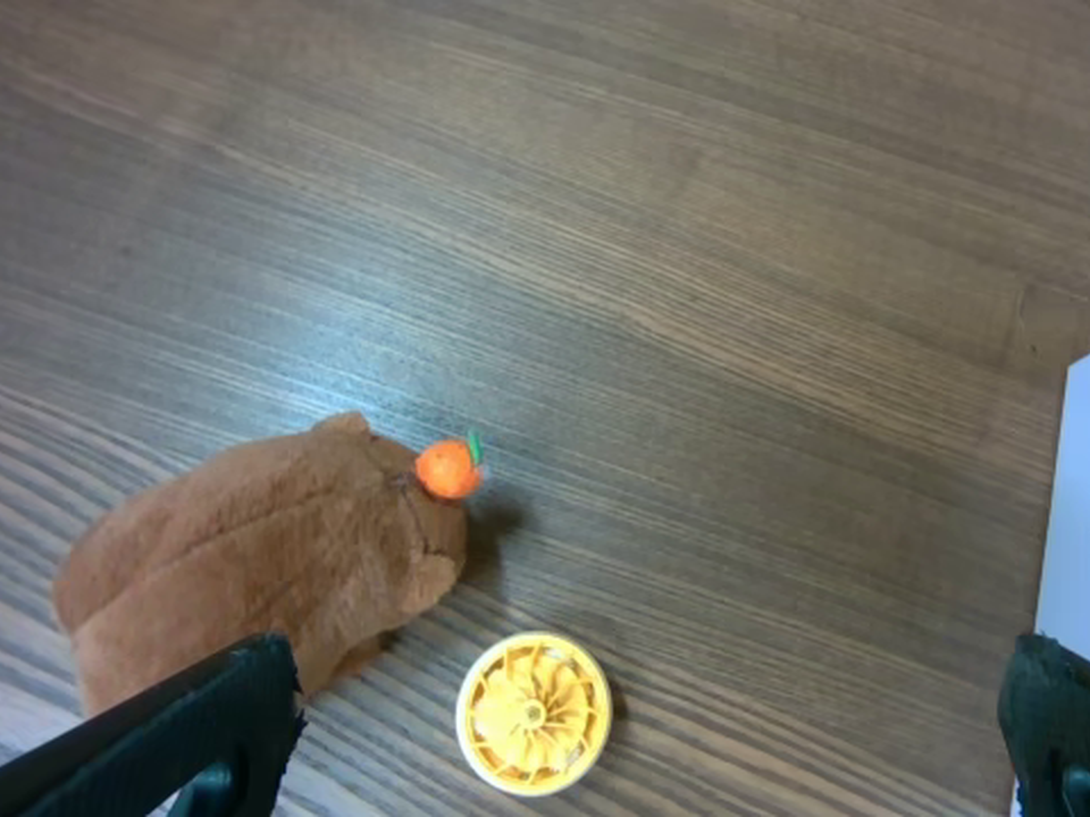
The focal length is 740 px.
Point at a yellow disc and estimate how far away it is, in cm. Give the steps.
Location: (532, 711)
Edge pixels: (457, 713), (611, 713)
Size in pixels = 611 − 457 = 154 px
Real size ≈ 5.1 cm
Distance = focal length × real size ÷ size in pixels = 740 × 5.1 ÷ 154 = 24.5 cm
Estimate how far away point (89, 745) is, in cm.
6.4
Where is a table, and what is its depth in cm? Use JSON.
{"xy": [789, 205], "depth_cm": 34.3}
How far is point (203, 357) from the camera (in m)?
0.30
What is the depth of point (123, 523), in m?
0.20
